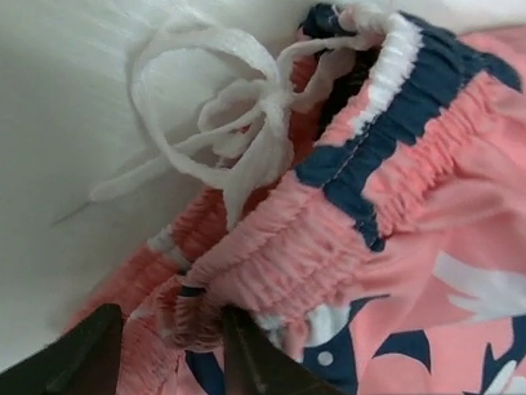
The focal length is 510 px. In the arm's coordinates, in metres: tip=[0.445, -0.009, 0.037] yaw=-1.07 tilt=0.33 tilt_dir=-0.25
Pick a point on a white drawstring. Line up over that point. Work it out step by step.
White drawstring: pixel (252, 146)
Spot straight below the gripper: (170, 317)
Gap right in the picture ~ 0.024 m
Gap up in the picture ~ 0.047 m
Picture right, in the arm's axes = (cos(yaw), sin(yaw)) = (cos(-1.07), sin(-1.07)) = (0.480, -0.877)
Picture up, in the arm's axes = (-sin(yaw), cos(yaw)) = (0.877, 0.480)
Move = gap right * picture right + gap up * picture up = 0.024 * (0.480, -0.877) + 0.047 * (0.877, 0.480) = (0.053, 0.002) m
New position = tip + move = (0.445, -0.009) + (0.053, 0.002) = (0.498, -0.007) m
Length of the move = sqrt(0.053**2 + 0.002**2) = 0.053 m
Already lined up (within 0.02 m)? 0.053 >= 0.02, so no
